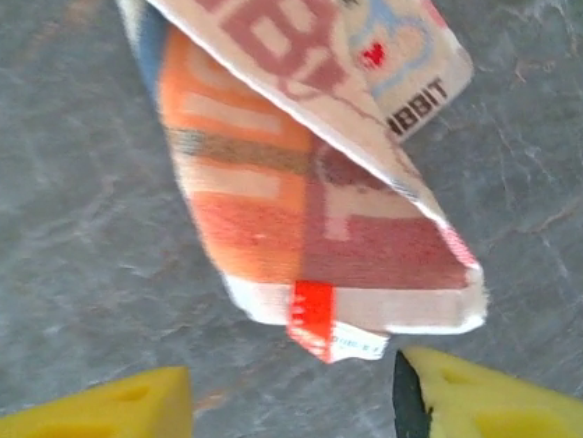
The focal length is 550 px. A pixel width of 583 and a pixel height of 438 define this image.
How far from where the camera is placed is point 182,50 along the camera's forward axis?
210 millimetres

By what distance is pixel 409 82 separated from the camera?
235 millimetres

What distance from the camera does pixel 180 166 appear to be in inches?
8.12

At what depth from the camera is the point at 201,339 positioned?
0.737ft

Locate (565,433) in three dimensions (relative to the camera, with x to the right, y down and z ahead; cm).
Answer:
(3.3, 2.6, 6.8)

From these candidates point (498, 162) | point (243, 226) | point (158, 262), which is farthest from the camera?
point (498, 162)

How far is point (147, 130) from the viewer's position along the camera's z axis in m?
0.219

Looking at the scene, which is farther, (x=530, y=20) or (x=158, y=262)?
(x=530, y=20)

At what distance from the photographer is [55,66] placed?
21.3cm

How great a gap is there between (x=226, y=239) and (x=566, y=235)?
6.18 inches

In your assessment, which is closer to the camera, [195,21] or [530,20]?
[195,21]

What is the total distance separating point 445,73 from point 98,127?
149 mm

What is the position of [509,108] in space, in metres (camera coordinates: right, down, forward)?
(0.099, -0.050, 0.246)

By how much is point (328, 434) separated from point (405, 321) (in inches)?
2.78

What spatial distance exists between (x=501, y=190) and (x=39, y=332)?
20.2 cm

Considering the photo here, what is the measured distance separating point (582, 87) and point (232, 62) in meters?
0.165

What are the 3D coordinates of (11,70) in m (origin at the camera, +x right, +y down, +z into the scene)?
(-0.111, -0.059, 0.210)

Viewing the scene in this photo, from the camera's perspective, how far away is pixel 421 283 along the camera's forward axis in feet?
0.647

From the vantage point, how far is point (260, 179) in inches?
8.18

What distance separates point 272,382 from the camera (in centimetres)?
22.9

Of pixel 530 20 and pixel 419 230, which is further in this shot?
pixel 530 20

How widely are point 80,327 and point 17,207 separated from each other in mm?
53

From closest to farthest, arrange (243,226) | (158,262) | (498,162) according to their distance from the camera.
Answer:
(243,226), (158,262), (498,162)
